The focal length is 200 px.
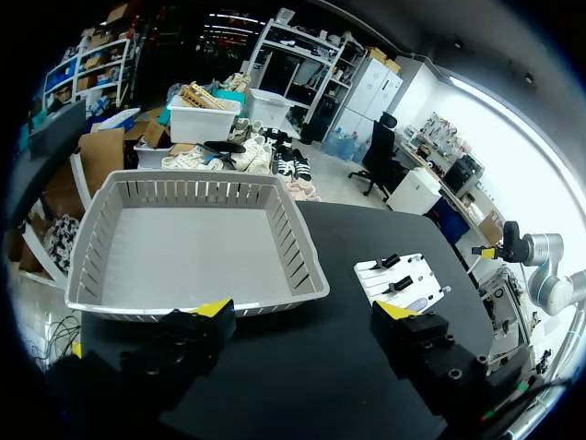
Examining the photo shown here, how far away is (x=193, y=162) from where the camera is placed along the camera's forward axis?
73.9cm

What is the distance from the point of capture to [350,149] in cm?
301.7

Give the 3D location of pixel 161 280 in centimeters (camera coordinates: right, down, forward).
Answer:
(-19.5, 8.5, 22.8)

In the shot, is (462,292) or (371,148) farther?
(371,148)

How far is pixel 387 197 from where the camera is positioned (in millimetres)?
2609

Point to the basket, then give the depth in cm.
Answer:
(301, 247), 28.2 cm

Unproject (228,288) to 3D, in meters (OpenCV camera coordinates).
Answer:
(-0.096, 0.099, 0.265)

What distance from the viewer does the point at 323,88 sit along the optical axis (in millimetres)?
2523

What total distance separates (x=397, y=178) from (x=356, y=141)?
1.051 m

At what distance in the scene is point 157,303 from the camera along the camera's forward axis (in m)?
0.204

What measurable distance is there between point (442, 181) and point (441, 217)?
0.547 metres

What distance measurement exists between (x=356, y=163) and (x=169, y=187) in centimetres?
337.8

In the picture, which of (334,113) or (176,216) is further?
(334,113)

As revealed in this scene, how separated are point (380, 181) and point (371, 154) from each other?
1.541ft

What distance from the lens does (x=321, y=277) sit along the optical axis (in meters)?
0.240

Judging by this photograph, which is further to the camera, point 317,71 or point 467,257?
point 317,71

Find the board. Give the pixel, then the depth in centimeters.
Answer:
(403,279), 35.2 centimeters

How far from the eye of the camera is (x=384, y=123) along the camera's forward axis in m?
1.885

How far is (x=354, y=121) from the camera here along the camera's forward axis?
9.798 feet
